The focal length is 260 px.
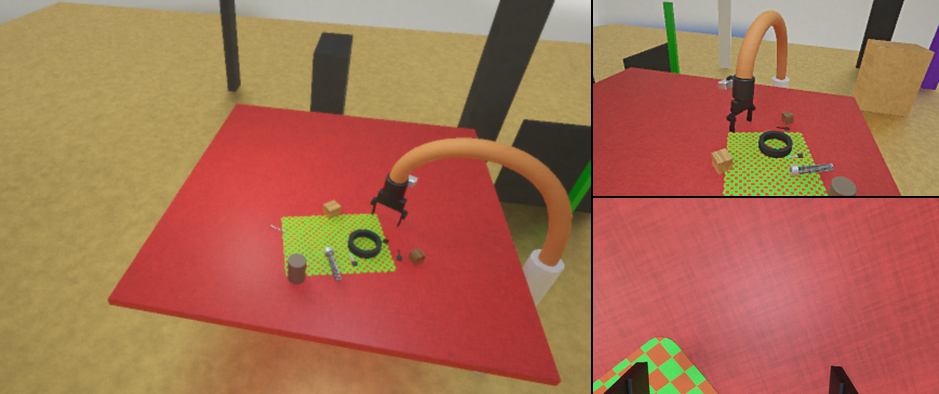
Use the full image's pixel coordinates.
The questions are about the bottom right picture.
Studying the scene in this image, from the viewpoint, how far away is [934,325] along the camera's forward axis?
5.20 inches

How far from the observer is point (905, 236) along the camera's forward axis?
0.407 feet

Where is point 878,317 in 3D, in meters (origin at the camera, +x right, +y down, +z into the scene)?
(0.056, 0.011, 0.132)

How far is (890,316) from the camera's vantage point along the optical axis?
13.2 cm

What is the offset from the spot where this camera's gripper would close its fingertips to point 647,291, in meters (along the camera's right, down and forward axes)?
(-0.047, -0.044, 0.005)

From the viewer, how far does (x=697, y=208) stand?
4.91 inches

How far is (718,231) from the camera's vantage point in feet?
0.415

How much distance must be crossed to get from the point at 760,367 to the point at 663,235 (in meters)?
0.082

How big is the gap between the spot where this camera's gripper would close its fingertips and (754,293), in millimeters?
43

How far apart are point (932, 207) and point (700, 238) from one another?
0.108m

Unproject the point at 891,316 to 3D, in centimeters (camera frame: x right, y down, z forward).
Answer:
(6.3, 1.0, 13.2)

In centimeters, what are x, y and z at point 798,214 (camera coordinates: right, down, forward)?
(1.5, -3.8, 12.4)

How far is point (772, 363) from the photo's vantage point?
5.47 inches

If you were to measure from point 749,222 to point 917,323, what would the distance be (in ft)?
0.318

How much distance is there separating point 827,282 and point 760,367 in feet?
0.184

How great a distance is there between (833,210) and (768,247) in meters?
0.034

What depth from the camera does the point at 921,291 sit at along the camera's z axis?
0.423 ft

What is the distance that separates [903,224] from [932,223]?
13mm

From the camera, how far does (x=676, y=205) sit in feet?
0.409

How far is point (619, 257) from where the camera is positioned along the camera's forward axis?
0.429 ft

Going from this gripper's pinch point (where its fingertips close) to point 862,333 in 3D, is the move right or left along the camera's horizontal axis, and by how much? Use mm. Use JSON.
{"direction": "right", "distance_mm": 62}
